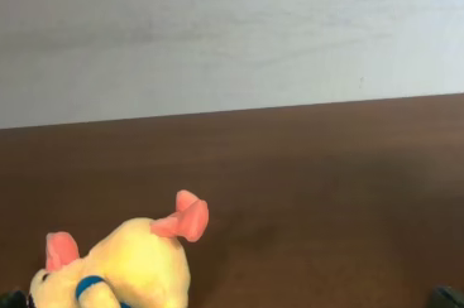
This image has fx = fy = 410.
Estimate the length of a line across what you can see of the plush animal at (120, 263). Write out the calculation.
True size ≈ 11.6 cm
Edges: (37, 272), (184, 257)
Apparent size = √((184 - 37)² + (272 - 257)²) = 148 px
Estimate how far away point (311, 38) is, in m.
0.567
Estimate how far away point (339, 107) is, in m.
0.597
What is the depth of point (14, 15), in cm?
56.7
